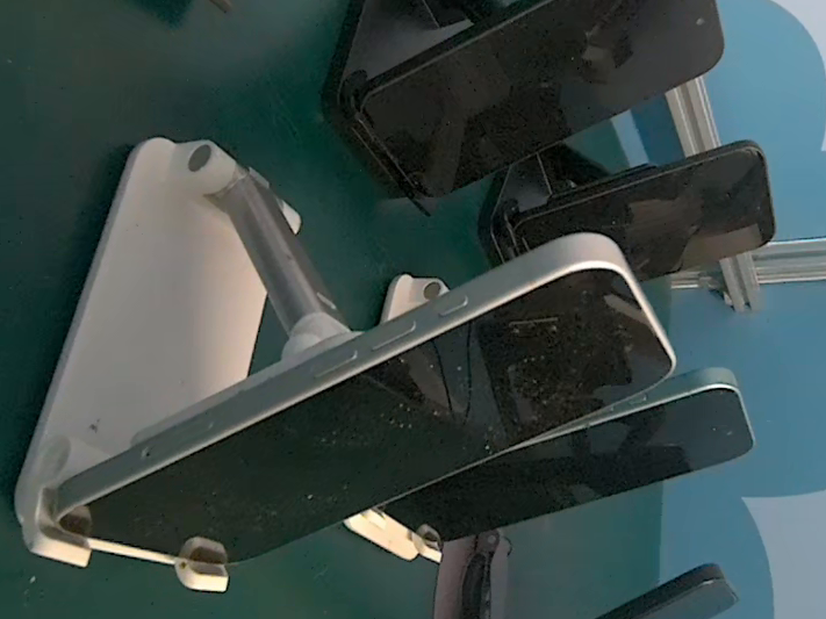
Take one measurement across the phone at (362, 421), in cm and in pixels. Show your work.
Actual size ≈ 14.4 cm
Opposite edges: (100, 537), (643, 297)
Apparent size = sqrt((643 - 100)^2 + (537 - 297)^2) = 594 px
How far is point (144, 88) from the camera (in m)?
0.236
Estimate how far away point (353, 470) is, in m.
0.196
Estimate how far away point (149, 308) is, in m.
0.223
